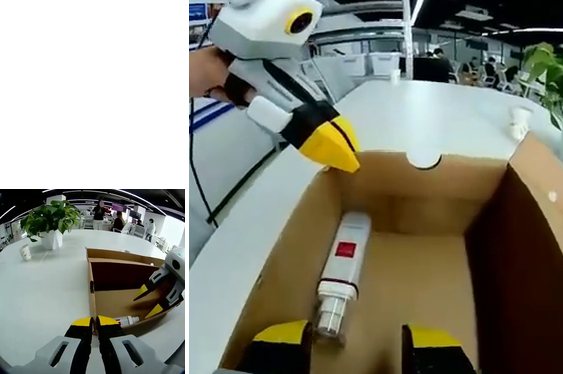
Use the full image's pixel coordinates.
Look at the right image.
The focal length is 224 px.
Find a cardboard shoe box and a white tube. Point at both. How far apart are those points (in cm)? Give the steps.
Cardboard shoe box: at (538, 254), depth: about 10.2 cm
White tube: at (339, 270), depth: about 16.3 cm
Difference in the image plane: about 12.5 cm
Depth difference = 16.3 - 10.2 = 6.1 cm
Total distance = sqrt(difference in the image plane^2 + depth difference^2) = sqrt(12.5^2 + 6.1^2) = 13.9 cm
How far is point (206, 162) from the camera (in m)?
1.36
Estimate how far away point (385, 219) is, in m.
0.21
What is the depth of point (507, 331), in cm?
11.4
